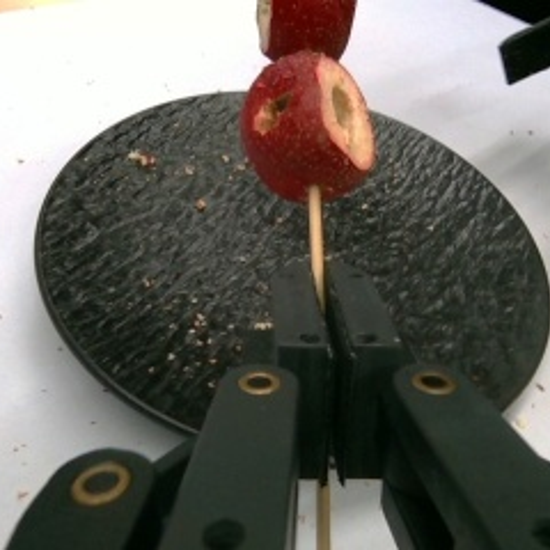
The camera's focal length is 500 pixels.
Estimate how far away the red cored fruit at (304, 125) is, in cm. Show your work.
Physical span ≈ 2.6 cm
Edge pixels: (282, 58), (329, 199)
Apparent span = sqrt((329 - 282)^2 + (199 - 58)^2) = 149 px
Distance from the camera = focal length * physical span / apparent span = 500 * 2.6 / 149 = 8.7 cm
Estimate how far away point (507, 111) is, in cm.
34.8
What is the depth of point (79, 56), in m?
0.325
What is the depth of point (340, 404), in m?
0.080
